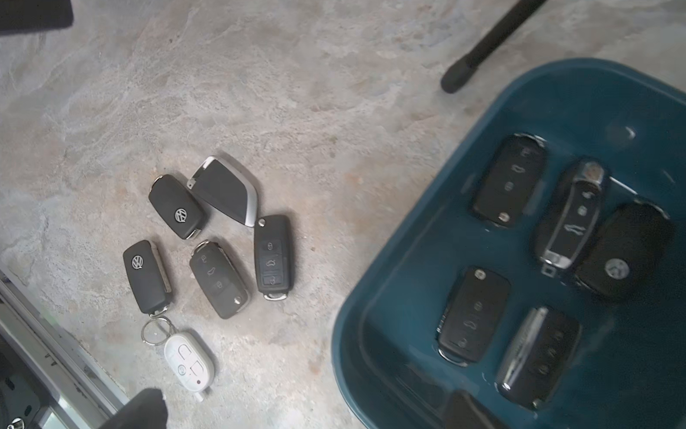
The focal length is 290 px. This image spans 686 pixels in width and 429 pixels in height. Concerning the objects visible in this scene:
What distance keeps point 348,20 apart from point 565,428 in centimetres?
35.0

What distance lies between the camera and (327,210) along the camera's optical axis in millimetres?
268

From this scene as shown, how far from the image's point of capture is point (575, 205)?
0.23m

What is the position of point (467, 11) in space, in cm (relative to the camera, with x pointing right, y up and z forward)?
(10.9, 16.8, 28.9)

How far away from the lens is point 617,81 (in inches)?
7.97

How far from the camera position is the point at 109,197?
0.954 ft

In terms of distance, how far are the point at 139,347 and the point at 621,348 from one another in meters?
0.39

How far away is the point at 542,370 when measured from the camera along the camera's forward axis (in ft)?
0.69

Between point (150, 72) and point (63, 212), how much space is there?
18.0cm

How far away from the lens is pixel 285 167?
279mm

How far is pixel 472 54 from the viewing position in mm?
242

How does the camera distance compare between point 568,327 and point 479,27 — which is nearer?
point 568,327

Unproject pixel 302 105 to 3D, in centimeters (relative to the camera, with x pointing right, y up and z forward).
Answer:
(-4.1, 9.9, 28.9)

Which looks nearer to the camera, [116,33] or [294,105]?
[294,105]

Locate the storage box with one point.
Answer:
(402, 248)

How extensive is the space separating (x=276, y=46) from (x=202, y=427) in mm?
353

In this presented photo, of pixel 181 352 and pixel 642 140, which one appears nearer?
pixel 642 140

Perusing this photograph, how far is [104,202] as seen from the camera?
0.29 m
